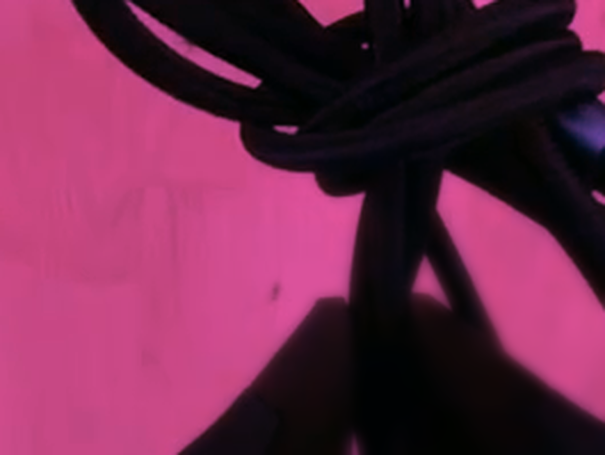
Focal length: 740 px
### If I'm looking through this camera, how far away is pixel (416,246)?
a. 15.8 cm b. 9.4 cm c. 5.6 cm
b

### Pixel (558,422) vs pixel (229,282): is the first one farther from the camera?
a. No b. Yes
a

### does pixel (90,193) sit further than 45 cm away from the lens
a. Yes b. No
b

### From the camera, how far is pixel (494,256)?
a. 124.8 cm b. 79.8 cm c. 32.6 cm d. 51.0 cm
c

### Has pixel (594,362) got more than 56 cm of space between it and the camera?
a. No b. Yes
a

